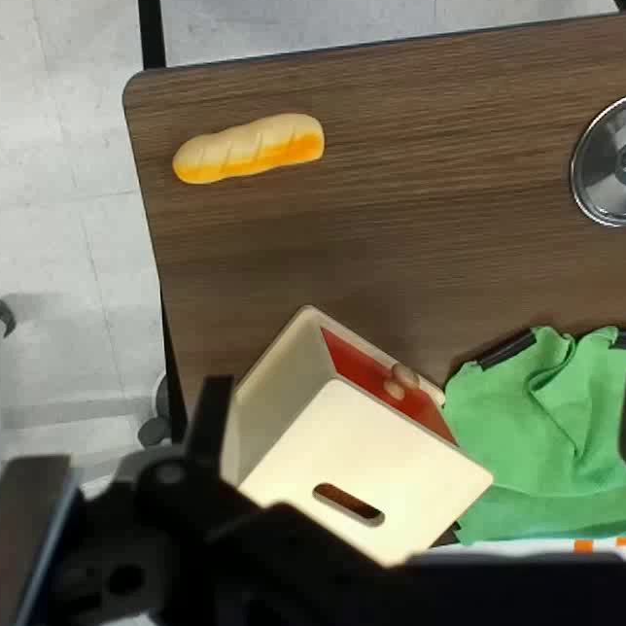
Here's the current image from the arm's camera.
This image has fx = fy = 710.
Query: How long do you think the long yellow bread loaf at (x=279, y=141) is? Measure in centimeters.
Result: The maximum extent of the long yellow bread loaf at (x=279, y=141) is roughly 10 cm.
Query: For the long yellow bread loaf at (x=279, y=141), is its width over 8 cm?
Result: no
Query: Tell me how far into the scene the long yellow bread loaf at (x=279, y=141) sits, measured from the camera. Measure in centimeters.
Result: Measured from the camera, the long yellow bread loaf at (x=279, y=141) is 48 cm away.
